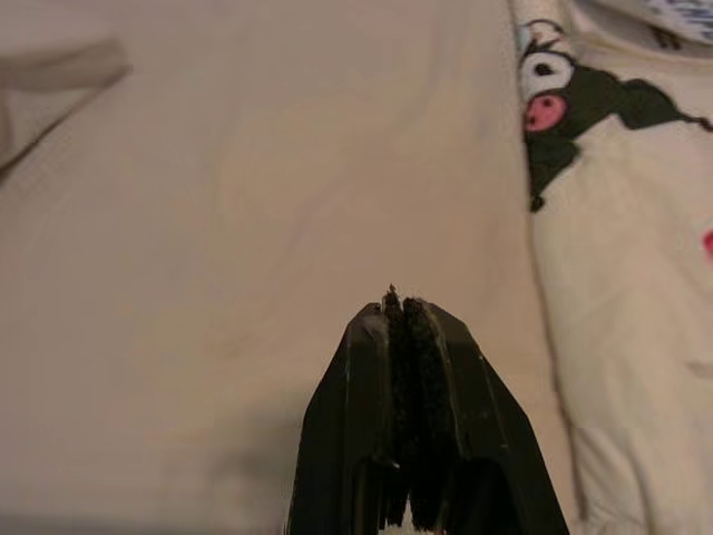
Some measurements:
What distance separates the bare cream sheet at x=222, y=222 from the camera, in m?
0.396 metres

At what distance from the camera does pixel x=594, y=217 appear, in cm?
36.5 centimetres

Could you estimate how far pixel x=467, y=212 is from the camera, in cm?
40.4 centimetres

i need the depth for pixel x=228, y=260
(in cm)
37.7 centimetres

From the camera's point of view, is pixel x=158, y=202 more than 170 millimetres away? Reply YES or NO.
YES

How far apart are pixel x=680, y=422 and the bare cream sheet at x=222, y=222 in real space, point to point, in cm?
36.5 centimetres

